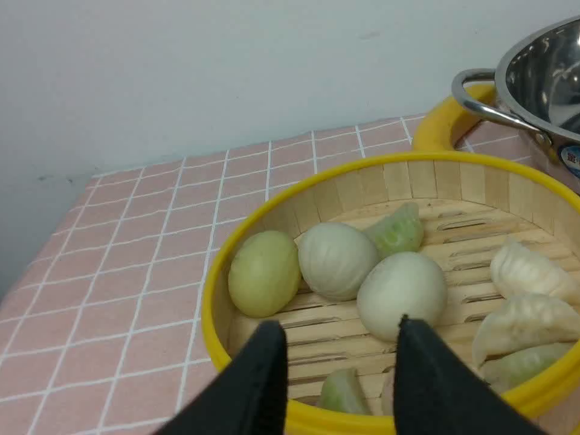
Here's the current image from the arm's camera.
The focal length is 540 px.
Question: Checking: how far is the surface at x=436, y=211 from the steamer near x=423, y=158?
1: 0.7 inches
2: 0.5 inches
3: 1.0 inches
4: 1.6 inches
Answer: 4

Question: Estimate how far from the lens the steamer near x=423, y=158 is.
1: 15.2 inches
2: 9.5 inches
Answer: 1

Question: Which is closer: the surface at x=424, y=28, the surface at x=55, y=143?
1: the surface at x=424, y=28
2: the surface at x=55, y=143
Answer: 1

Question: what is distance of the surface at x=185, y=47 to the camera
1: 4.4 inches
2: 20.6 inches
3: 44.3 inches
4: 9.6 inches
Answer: 2

